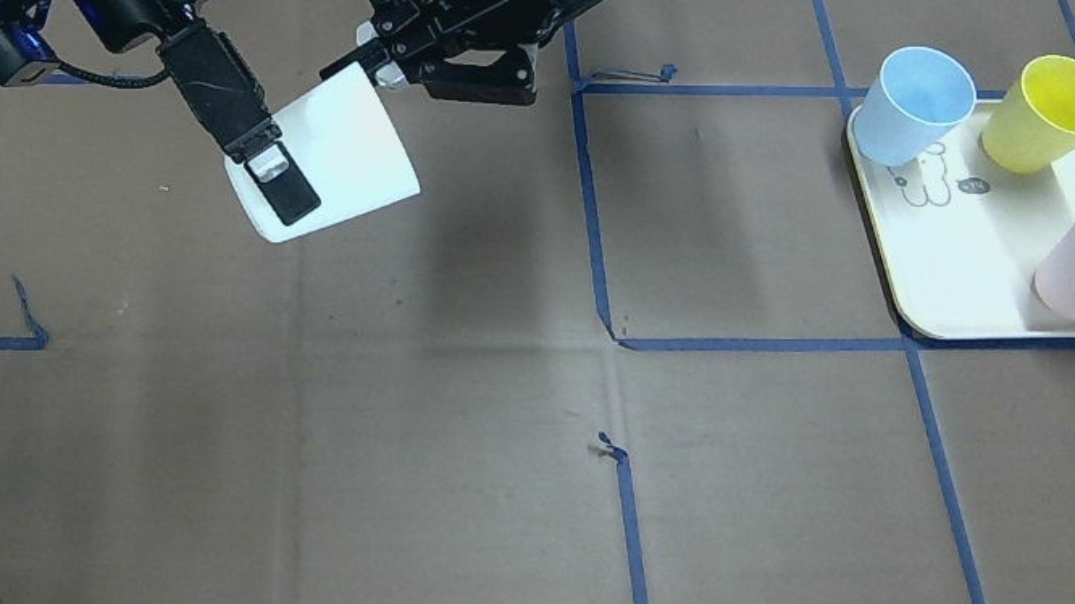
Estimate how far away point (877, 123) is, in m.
0.921
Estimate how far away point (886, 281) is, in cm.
89.8
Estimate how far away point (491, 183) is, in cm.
93.3
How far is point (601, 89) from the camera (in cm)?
98.4
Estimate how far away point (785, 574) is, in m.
0.785
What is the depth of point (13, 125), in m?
0.939
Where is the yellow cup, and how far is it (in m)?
(1053, 107), 0.940 m
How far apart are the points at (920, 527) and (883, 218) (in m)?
0.248
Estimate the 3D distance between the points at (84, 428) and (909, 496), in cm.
60.0
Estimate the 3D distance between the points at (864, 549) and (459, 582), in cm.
29.0
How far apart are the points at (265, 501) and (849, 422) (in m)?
0.437
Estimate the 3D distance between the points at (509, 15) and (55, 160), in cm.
48.3
